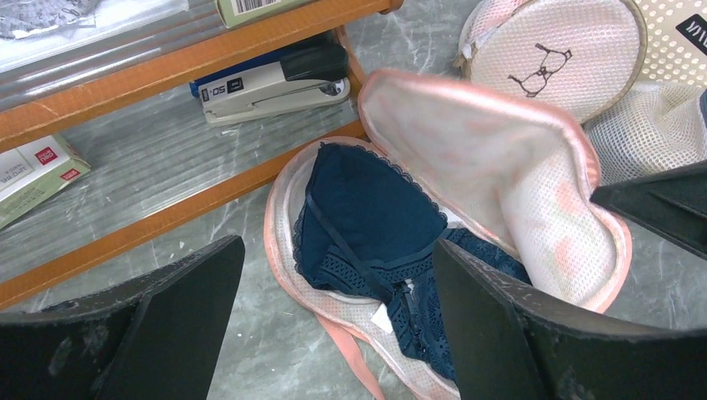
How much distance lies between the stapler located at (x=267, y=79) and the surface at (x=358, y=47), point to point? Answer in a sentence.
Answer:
That's roughly 14.8 centimeters.
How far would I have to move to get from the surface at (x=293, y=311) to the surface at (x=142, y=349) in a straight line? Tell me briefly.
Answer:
Roughly 27.7 centimeters.
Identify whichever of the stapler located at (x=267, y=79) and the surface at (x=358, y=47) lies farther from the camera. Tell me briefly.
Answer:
Probably the surface at (x=358, y=47).
